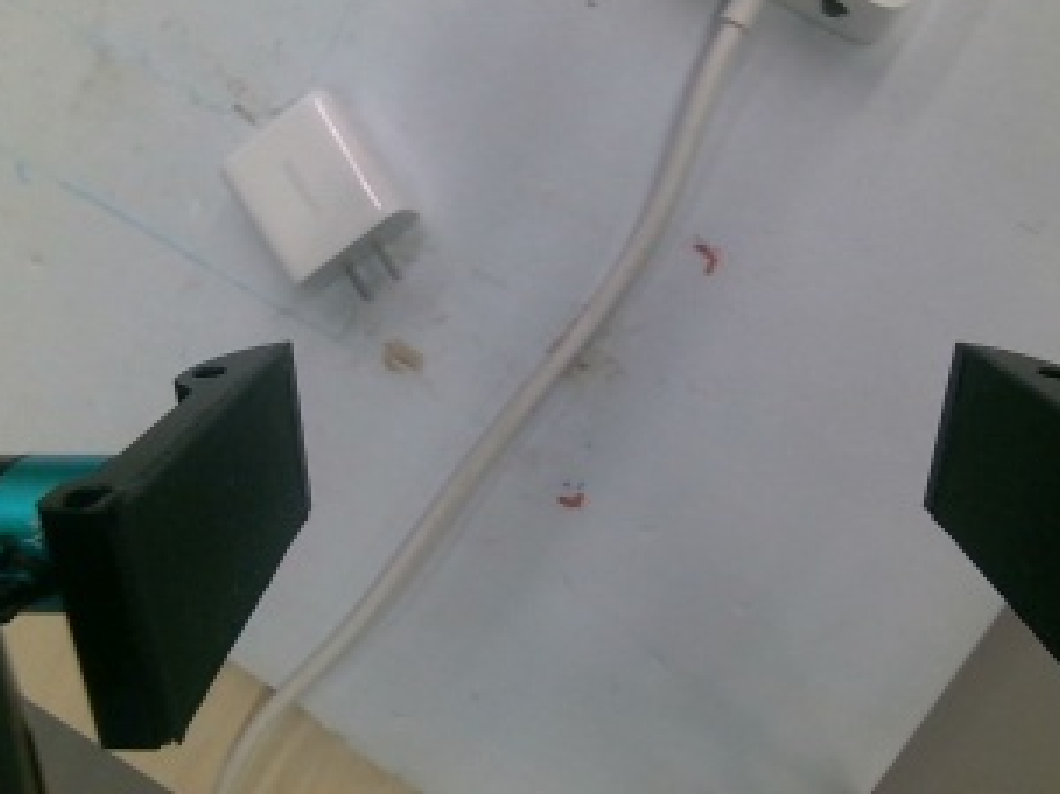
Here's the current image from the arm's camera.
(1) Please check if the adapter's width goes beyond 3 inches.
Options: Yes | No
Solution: No
